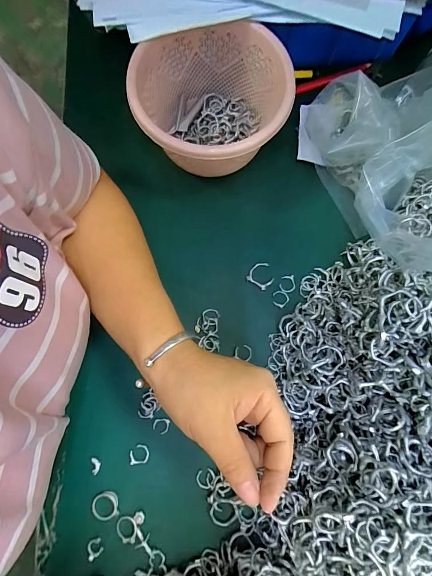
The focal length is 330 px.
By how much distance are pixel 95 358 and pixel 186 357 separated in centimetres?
13.0

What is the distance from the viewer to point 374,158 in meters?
0.280

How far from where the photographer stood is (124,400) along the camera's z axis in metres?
0.314

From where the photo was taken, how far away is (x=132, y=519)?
296 mm

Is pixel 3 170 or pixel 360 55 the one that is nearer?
pixel 3 170

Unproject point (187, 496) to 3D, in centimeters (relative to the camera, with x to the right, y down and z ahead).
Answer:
(-2.7, 19.5, 30.4)

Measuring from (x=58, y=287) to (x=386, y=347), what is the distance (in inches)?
9.75

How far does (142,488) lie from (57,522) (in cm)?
8.0

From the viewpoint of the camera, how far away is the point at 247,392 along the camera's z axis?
0.211 meters

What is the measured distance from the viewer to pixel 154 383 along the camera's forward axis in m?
0.222

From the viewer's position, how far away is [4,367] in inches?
7.66

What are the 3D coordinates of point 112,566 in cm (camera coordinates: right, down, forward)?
(-9.3, 24.9, 29.0)

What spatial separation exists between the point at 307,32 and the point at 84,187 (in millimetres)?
274

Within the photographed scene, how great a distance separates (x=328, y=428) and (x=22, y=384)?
0.244m

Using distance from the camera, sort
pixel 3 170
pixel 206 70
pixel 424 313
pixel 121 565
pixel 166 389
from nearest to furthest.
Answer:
pixel 3 170 → pixel 166 389 → pixel 424 313 → pixel 121 565 → pixel 206 70

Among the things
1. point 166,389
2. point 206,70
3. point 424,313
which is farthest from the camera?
point 206,70

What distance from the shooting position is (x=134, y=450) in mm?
311

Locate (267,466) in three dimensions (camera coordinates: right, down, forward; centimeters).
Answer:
(3.3, 11.2, 20.5)

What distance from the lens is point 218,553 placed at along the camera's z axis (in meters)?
0.293

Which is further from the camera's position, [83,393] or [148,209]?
[148,209]

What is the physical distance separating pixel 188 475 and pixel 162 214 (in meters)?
0.290

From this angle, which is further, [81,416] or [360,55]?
[360,55]

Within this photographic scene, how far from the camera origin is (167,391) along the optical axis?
215mm
